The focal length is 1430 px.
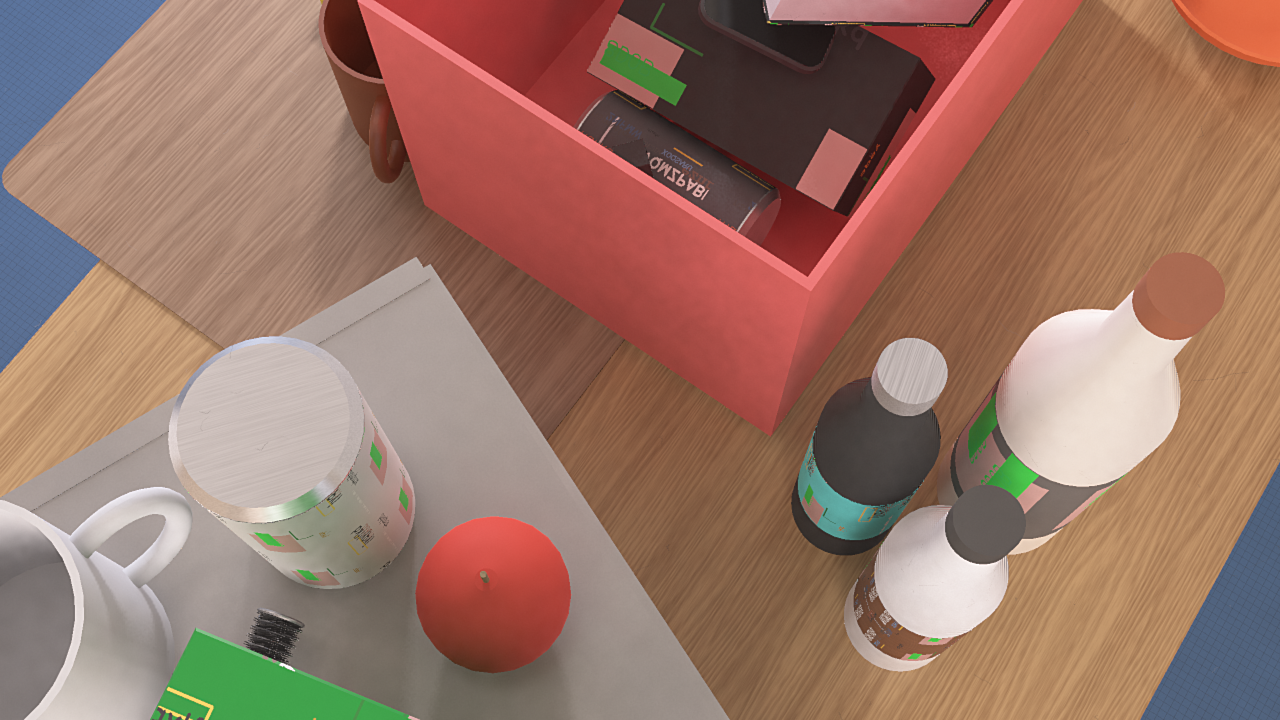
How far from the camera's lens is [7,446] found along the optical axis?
2.760ft

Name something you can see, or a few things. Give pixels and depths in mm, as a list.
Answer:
- can (293, 461): 474 mm
- bottle (871, 450): 663 mm

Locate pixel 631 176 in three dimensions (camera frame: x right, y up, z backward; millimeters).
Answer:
(-4, 84, -652)

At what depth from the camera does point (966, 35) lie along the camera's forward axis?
0.93 m

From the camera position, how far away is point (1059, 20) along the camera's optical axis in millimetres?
886

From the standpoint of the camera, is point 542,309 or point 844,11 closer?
point 844,11

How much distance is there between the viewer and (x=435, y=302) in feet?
2.05

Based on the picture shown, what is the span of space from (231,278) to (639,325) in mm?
258

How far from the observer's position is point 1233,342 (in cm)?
86.0

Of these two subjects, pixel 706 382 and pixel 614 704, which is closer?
pixel 614 704

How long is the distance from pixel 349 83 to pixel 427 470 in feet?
1.05

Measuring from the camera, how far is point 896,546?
2.183 feet

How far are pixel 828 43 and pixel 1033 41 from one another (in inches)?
5.03

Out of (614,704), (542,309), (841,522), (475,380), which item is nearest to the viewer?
(614,704)

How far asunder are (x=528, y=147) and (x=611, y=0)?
273 mm

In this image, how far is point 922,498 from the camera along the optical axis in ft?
2.71

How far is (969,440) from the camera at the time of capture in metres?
0.74

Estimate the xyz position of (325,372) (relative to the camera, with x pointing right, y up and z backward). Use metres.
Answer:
(-0.107, -0.004, -0.485)
